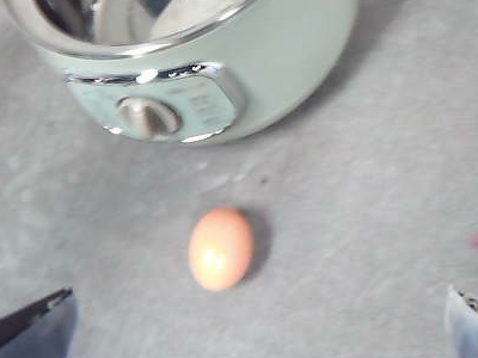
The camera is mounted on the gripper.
> Scanning the photo from its left edge to its right, does the centre come before or after the knob?
after
> If the robot clears objects from right to left in the image, which does it pick first, the egg near (222,234) or the knob?
the egg
